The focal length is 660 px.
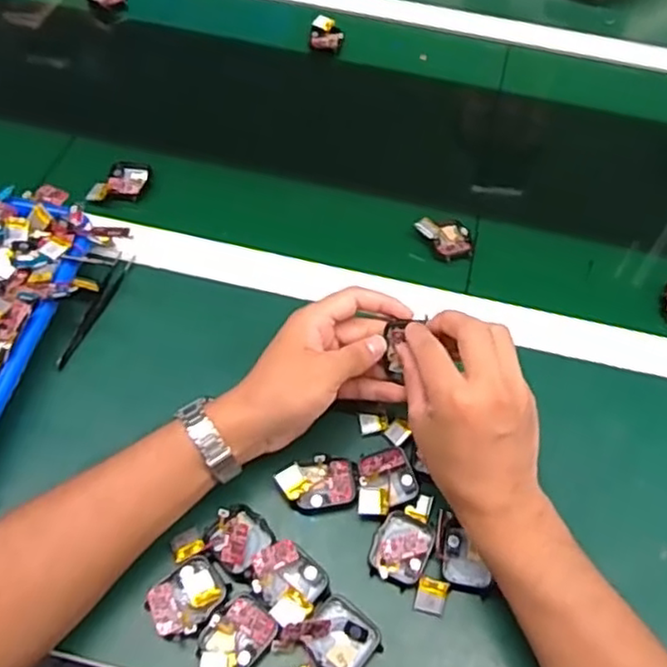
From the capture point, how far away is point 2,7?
3.510 feet

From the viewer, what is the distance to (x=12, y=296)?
506 mm

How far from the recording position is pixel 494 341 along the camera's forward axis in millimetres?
407

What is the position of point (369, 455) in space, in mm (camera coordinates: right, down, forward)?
(26, 88, 478)

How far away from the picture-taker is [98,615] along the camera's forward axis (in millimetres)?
420

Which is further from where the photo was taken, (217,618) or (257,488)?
(257,488)

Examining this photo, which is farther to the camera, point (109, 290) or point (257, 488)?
point (109, 290)

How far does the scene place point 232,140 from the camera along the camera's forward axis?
129.3 cm

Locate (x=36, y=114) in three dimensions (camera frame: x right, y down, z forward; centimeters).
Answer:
(-60.9, -45.2, 139.7)

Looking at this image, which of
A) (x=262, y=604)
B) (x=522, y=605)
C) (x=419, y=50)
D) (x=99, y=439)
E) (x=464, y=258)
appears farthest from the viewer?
(x=419, y=50)

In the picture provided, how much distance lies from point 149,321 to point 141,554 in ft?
0.675

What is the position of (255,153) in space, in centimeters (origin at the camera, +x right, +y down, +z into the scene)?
(-15.0, -34.7, 128.5)

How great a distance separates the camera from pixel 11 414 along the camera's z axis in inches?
19.44

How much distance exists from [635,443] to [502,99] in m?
0.873

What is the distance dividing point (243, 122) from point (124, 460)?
0.971 m

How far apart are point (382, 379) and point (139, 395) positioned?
209 millimetres

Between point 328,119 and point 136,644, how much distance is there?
3.286ft

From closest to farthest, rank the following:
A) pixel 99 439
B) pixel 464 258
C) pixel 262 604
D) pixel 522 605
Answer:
pixel 522 605 → pixel 262 604 → pixel 99 439 → pixel 464 258

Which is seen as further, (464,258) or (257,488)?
(464,258)

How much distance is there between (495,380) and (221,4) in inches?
24.81

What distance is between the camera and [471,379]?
393mm

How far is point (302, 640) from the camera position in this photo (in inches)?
16.24

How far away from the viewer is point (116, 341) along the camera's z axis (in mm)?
551
